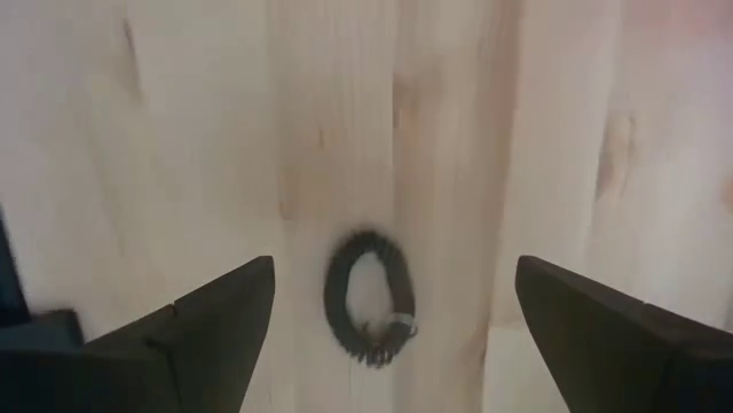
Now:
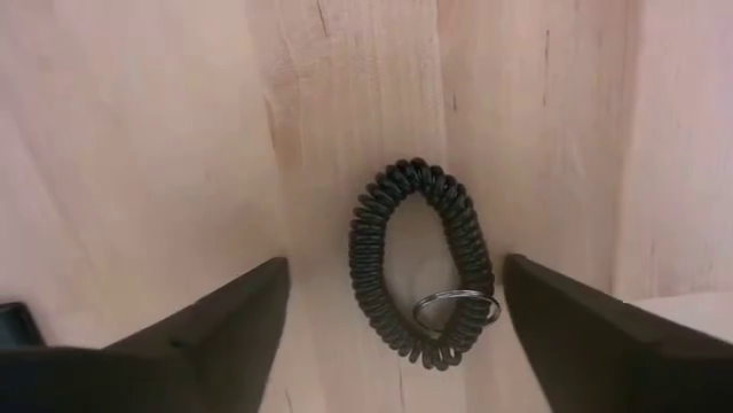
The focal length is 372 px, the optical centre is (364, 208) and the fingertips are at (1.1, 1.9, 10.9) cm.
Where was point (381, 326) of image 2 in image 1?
[341, 336]
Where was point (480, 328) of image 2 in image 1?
[405, 340]
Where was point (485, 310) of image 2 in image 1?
[408, 329]
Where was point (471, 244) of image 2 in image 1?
[402, 286]
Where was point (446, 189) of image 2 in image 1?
[390, 251]
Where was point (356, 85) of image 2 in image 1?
[339, 179]
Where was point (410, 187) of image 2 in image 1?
[367, 248]
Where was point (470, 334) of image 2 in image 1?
[398, 344]
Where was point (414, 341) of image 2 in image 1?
[361, 347]
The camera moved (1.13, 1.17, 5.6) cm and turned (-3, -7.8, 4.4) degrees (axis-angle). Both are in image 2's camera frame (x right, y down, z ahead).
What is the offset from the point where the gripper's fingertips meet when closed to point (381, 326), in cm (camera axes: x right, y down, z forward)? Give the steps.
Match in image 1: (341, 336)
Lens distortion: small
Corrected for the turn = (341, 336) rotated by (3, 7.8, -4.4) degrees = (401, 314)
Parallax in x = 401 − 381 = 20 px
Pixels from centre = 401 − 364 = 37 px
Depth = (focal length × move right − pixels from centre × move ahead) ÷ parallax = (372 × 1.13 − 37 × 5.6) ÷ 20 = (420.36 − 207.2) ÷ 20 = 213.16 ÷ 20 = 10.7 cm
Right of the camera = (x − centre x) × depth ÷ focal length = (381 − 364) × 10.7 ÷ 372 = 0.5 cm
Down from the camera = (y − centre y) × depth ÷ focal length = (326 − 208) × 10.7 ÷ 372 = 3.4 cm
Offset = (right, down, depth) − fingertips = (0.5, 3.4, 10.7) − (1.1, 1.9, 10.9) = (-0.6, 1.5, -0.2) cm
Would the fingertips close on that exact spot? maybe
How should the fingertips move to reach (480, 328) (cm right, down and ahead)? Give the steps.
Match in image 1: (405, 340)
Lens distortion: small
Corrected for the turn = (405, 340) rotated by (3, 7.8, -4.4) degrees = (466, 316)
Parallax in x = 466 − 480 = -14 px
Pixels from centre = 466 − 364 = 102 px
Depth = (focal length × move right − pixels from centre × move ahead) ÷ parallax = (372 × 1.13 − 102 × 5.6) ÷ (-14) = (420.36 − 571.2) ÷ (-14) = -150.84 ÷ (-14) = 10.8 cm
Right of the camera = (x − centre x) × depth ÷ focal length = (480 − 364) × 10.8 ÷ 372 = 3.4 cm
Down from the camera = (y − centre y) × depth ÷ focal length = (328 − 208) × 10.8 ÷ 372 = 3.5 cm
Offset = (right, down, depth) − fingertips = (3.4, 3.5, 10.8) − (1.1, 1.9, 10.9) = (2.3, 1.6, -0.1) cm
Would the fingertips close on that exact spot? maybe
